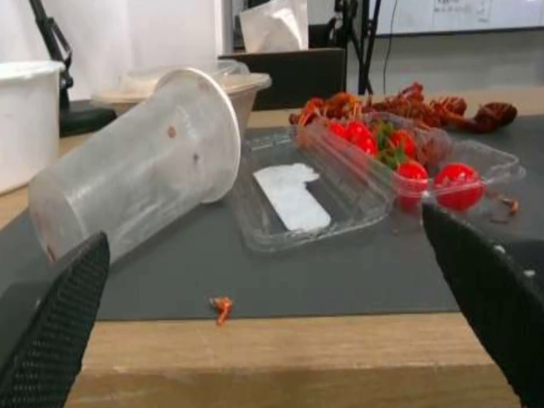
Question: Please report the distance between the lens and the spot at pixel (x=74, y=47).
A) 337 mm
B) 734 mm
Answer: B) 734 mm

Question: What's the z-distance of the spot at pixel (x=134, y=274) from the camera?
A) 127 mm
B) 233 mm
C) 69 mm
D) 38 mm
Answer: B) 233 mm

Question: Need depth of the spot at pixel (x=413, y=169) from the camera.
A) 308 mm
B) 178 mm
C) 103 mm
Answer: A) 308 mm

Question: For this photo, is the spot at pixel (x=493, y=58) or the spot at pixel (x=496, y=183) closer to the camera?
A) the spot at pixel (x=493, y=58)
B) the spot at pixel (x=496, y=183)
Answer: B) the spot at pixel (x=496, y=183)

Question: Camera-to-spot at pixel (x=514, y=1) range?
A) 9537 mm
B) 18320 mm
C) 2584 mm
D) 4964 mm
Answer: C) 2584 mm

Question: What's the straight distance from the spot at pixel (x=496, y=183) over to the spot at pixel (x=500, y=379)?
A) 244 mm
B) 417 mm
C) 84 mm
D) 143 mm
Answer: D) 143 mm

